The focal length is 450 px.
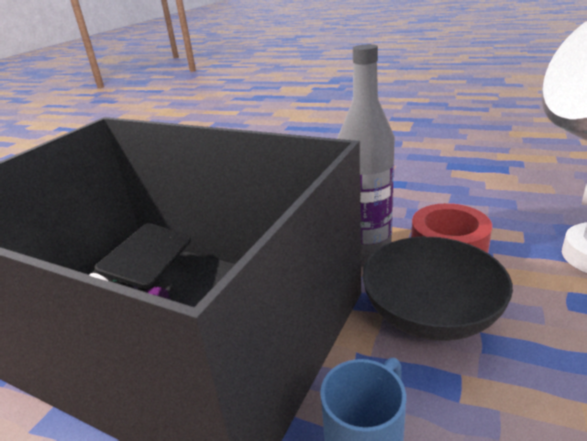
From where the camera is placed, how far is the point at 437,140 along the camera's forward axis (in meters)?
1.046

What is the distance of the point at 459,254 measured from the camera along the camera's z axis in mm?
599

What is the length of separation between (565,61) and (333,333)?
399mm

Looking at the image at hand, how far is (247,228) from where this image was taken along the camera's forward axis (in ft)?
2.101

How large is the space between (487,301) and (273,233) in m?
0.333

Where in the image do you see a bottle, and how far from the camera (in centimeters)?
[372,152], 56.8 centimeters

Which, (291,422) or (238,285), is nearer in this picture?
(238,285)

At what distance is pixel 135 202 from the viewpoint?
2.388ft

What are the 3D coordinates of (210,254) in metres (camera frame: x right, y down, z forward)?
(-0.131, 0.053, 0.707)

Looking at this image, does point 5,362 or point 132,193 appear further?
point 132,193

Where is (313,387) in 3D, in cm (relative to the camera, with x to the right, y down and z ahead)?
(2.1, 18.1, 48.9)

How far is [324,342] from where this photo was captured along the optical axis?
0.505 m

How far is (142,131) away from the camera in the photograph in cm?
63.8

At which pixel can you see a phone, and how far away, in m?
(143, 255), 0.592 m

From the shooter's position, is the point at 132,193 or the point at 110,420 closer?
the point at 110,420

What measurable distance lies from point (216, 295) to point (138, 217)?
0.498 m

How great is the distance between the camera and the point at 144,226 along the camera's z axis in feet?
2.177

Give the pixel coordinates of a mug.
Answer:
(364, 401)

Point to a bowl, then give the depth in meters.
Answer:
[437, 287], 0.601 meters

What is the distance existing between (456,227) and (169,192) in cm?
44.6

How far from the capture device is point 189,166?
0.631 metres
